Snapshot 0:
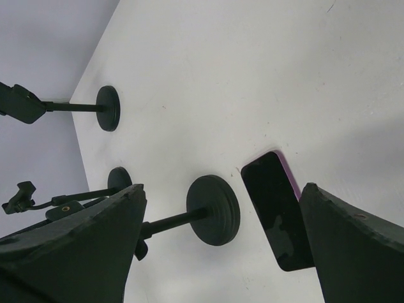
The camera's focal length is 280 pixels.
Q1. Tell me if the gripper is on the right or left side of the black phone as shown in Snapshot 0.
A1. left

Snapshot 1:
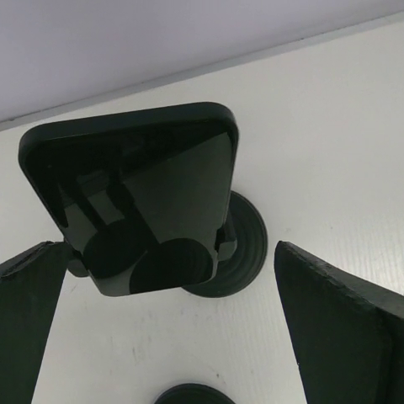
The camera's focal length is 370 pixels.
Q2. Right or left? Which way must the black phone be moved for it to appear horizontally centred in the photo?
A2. right

